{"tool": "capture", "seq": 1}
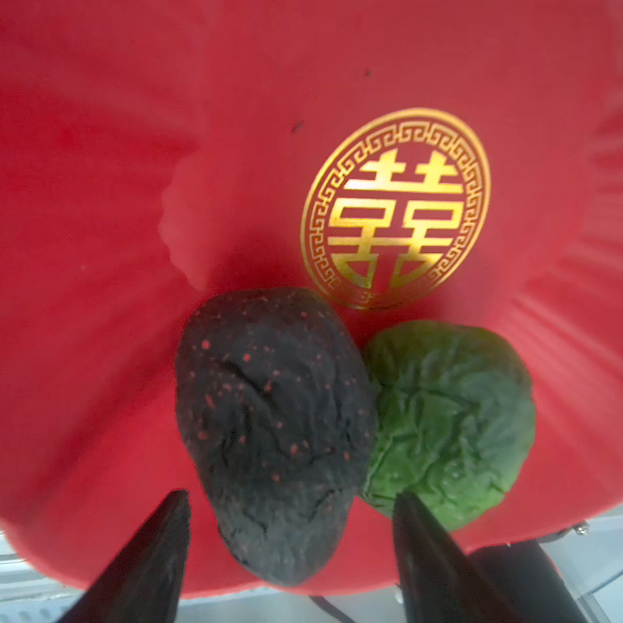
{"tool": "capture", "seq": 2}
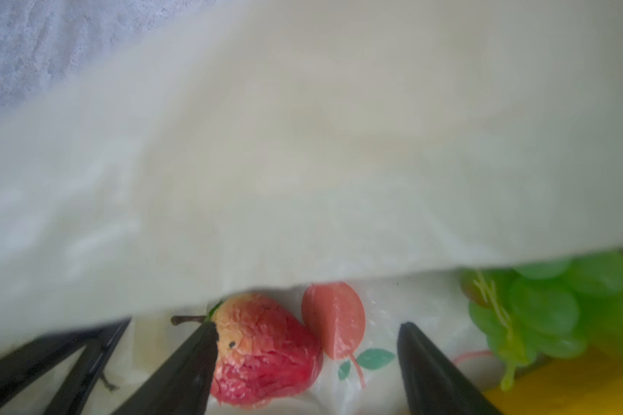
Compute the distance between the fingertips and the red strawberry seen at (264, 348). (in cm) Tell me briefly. Looks like 4.6 centimeters.
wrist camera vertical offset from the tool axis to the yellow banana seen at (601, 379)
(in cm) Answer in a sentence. Go 3.0 centimeters down.
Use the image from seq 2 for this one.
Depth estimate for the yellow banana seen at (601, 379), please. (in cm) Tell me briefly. About 11.0 centimeters.
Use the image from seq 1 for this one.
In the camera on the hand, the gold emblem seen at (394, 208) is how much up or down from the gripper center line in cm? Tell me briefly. About 6.7 centimeters up.
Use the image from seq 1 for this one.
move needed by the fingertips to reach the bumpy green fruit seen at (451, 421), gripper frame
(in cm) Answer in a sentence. The fingertips need to go 4.1 centimeters to the right, 2.2 centimeters up and 0.9 centimeters forward.
